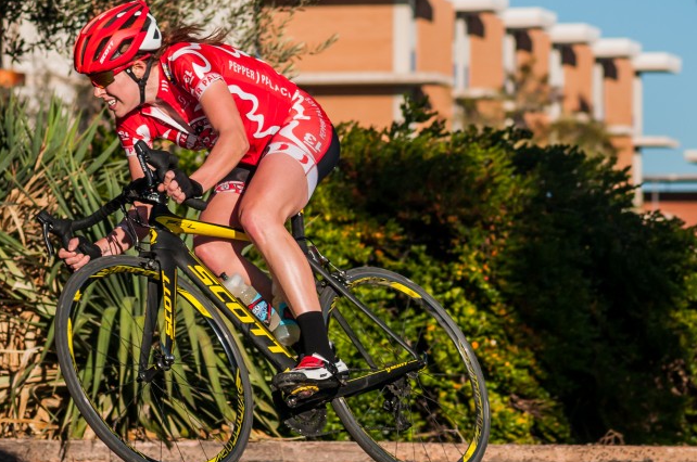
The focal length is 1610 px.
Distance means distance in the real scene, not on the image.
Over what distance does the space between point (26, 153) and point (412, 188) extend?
2440 mm

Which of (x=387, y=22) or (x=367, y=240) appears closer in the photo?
(x=367, y=240)

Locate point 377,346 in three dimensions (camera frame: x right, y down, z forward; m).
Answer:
(0.12, 0.49, 6.86)

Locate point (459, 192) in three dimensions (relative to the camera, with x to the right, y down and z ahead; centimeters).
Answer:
(71, -25, 1026)

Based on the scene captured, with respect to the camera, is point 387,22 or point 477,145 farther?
point 387,22

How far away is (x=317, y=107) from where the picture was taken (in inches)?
260

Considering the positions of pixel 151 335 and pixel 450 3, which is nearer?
pixel 151 335

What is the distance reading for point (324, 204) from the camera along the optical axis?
406 inches

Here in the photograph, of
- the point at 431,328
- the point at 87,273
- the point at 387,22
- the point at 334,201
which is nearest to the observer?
the point at 87,273

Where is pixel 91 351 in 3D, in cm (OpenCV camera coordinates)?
(-115, 54, 722)

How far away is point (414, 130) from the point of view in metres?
11.4

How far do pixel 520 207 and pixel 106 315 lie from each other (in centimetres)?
388

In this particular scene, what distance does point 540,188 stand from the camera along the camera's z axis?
11086 mm

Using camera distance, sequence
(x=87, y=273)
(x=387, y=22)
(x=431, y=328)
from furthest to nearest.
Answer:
(x=387, y=22) → (x=431, y=328) → (x=87, y=273)

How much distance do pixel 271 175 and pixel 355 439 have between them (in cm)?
113

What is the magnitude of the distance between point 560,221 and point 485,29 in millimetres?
54336

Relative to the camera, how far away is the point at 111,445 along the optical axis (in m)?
5.98

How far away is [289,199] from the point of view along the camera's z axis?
20.4 feet

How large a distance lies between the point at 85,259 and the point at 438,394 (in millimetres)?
2723

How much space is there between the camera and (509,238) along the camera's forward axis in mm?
10409

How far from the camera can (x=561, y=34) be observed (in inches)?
2802

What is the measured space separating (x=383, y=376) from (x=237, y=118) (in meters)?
1.25

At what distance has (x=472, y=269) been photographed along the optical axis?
10.2m
